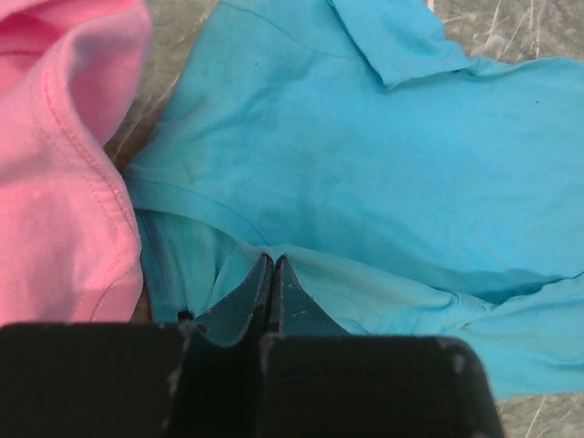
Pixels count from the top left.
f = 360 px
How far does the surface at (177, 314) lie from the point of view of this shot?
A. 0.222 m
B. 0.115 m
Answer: A.
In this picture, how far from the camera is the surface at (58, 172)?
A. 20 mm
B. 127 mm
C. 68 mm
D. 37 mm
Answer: B.
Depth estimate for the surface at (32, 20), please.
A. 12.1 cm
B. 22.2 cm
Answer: A.
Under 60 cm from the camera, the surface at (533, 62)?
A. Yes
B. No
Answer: A.
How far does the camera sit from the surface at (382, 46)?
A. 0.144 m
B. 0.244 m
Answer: B.
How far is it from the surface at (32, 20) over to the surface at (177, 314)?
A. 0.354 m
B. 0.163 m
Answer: B.
